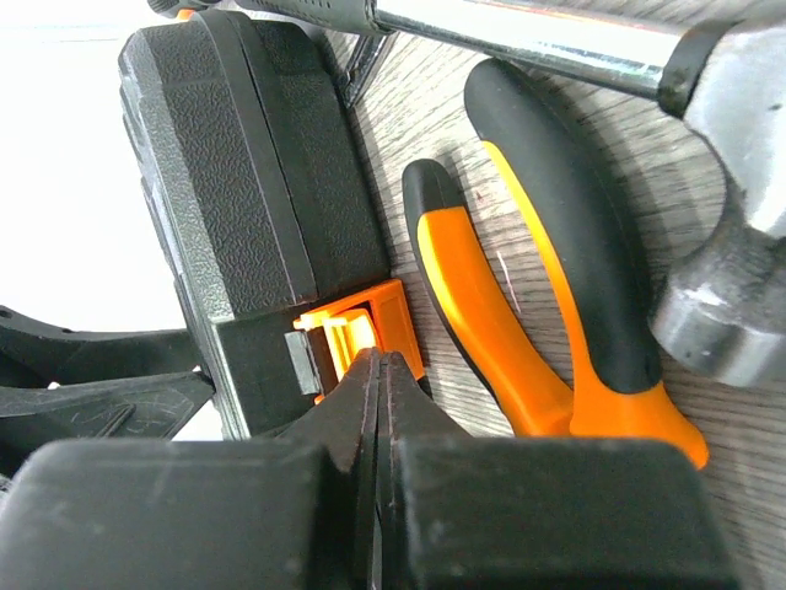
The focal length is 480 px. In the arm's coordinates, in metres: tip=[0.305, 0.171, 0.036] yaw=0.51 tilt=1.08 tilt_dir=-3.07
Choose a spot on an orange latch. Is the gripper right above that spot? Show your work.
Orange latch: at (369, 322)
Going straight down, the gripper lands at: (449, 334)
Offset right in the picture ≈ -0.007 m
Offset up in the picture ≈ 0.010 m
Picture right, in the arm's axes = (cos(yaw), sin(yaw)) = (cos(0.51), sin(0.51)) = (0.873, 0.488)
Picture up, in the arm's axes = (-sin(yaw), cos(yaw)) = (-0.488, 0.873)
Move = offset right * picture right + offset up * picture up = -0.007 * (0.873, 0.488) + 0.010 * (-0.488, 0.873) = (-0.011, 0.005) m
Goal = tip + move = (0.305, 0.171) + (-0.011, 0.005) = (0.294, 0.176) m
Distance to move = sqrt((-0.011)^2 + 0.005^2) = 0.012 m
Lined up (within 0.02 m)? 0.012 < 0.02, so yes
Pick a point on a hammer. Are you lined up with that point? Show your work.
Hammer: at (737, 283)
Going straight down, the gripper lands at: (449, 334)
Offset right in the picture ≈ 0.081 m
Offset up in the picture ≈ 0.058 m
Picture right, in the arm's axes = (cos(yaw), sin(yaw)) = (cos(0.51), sin(0.51)) = (0.873, 0.488)
Picture up, in the arm's axes = (-sin(yaw), cos(yaw)) = (-0.488, 0.873)
Move = offset right * picture right + offset up * picture up = 0.081 * (0.873, 0.488) + 0.058 * (-0.488, 0.873) = (0.042, 0.090) m
Goal = tip + move = (0.305, 0.171) + (0.042, 0.090) = (0.347, 0.261) m
Distance to move = sqrt(0.042^2 + 0.090^2) = 0.099 m
Lined up (within 0.02 m)? 0.099 >= 0.02, so no
